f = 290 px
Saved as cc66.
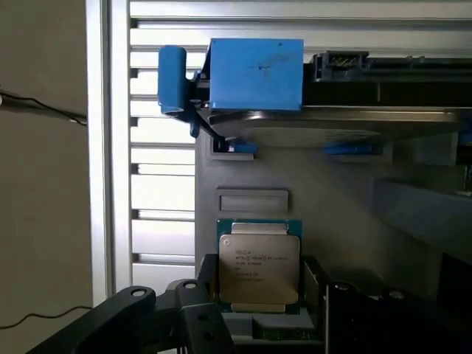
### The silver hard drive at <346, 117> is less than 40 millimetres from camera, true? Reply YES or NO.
NO.

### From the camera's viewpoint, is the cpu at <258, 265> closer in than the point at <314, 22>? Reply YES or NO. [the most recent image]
YES.

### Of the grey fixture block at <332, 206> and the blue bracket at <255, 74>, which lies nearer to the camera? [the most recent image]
The blue bracket.

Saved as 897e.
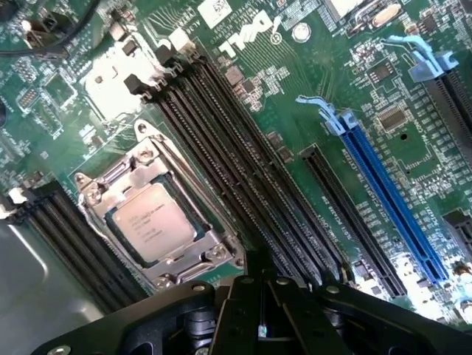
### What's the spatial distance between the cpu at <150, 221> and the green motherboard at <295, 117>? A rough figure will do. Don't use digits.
Ninety-nine millimetres.

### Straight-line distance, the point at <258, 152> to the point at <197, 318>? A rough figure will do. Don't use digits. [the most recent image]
Eighty-one millimetres.

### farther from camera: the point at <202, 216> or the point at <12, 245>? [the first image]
The point at <12, 245>.

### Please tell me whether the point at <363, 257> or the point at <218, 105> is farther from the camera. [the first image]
The point at <363, 257>.

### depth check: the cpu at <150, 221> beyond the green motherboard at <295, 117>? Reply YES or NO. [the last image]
YES.

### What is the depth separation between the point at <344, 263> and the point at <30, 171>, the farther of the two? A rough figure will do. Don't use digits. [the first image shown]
Eight hundred sixty-three millimetres.

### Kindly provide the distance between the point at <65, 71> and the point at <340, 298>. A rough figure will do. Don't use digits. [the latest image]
One hundred seventy-six millimetres.

